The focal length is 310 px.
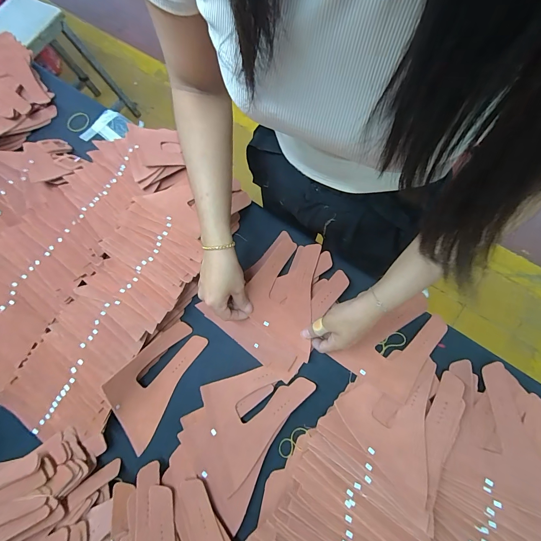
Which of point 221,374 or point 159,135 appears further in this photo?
point 159,135

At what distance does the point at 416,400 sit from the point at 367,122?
1.247 feet

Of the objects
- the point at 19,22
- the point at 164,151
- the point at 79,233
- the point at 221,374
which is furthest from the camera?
the point at 19,22

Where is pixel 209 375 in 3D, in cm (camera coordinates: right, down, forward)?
(-9.7, 16.8, 48.8)

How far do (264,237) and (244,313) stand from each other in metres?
0.14

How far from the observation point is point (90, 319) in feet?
1.56

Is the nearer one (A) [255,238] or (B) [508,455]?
(B) [508,455]

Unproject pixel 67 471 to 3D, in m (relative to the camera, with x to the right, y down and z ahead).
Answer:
(-0.284, 0.281, 0.427)

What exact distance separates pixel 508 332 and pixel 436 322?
99.0 centimetres

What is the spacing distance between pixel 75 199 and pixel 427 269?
23.02 inches

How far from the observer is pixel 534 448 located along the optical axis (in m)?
0.40

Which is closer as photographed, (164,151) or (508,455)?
(508,455)

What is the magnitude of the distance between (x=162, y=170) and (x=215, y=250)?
0.25m

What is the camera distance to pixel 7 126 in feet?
2.06

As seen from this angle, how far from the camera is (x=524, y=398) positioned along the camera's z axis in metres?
0.43

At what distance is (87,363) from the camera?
0.46 meters

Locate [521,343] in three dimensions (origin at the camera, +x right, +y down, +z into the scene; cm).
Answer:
(95.4, 27.8, 116.2)

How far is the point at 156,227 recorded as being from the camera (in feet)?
1.67

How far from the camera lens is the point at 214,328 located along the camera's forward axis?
1.660ft

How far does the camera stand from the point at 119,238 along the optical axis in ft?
1.71

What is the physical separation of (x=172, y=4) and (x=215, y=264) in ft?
0.89

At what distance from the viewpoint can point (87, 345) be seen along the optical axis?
1.533 feet

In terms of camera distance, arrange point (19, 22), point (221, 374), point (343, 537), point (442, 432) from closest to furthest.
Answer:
point (343, 537)
point (442, 432)
point (221, 374)
point (19, 22)
